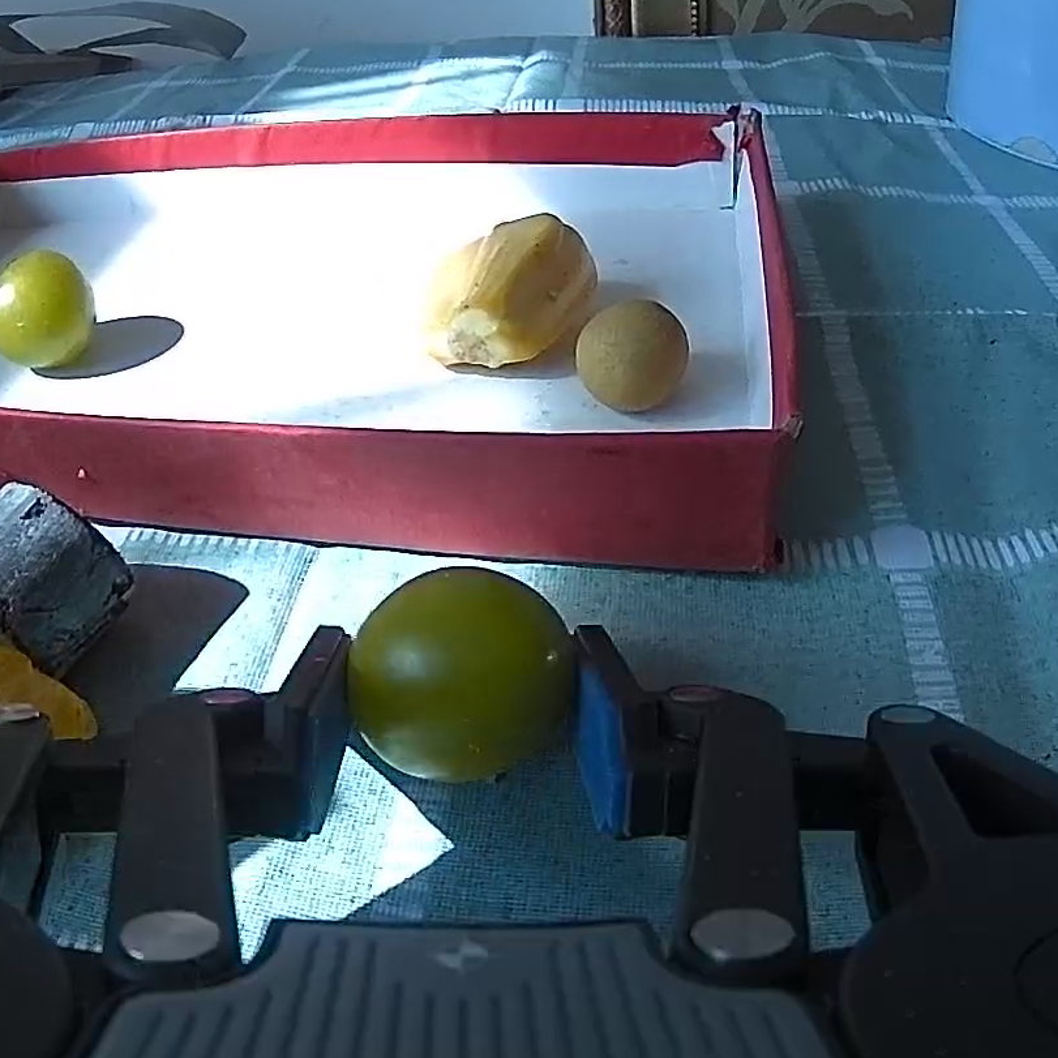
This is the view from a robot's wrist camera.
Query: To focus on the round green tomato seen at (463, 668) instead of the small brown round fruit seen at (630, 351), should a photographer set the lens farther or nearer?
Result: Nearer
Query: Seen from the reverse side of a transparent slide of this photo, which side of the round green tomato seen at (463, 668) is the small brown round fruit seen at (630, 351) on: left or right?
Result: Left
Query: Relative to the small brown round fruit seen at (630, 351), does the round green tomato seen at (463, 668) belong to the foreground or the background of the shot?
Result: The foreground
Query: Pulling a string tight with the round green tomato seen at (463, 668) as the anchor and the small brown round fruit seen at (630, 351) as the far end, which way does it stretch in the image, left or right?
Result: Right
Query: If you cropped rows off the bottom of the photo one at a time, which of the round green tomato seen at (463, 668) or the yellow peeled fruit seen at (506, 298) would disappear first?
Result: The round green tomato
